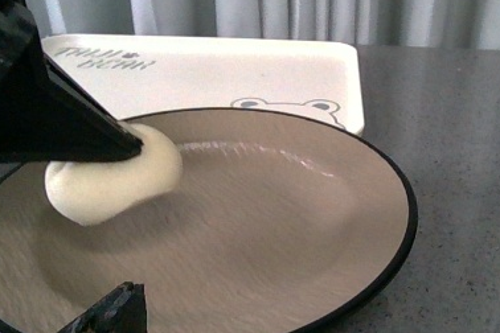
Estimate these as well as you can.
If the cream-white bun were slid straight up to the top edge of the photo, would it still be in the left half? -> yes
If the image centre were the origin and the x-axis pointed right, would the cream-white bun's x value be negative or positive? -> negative
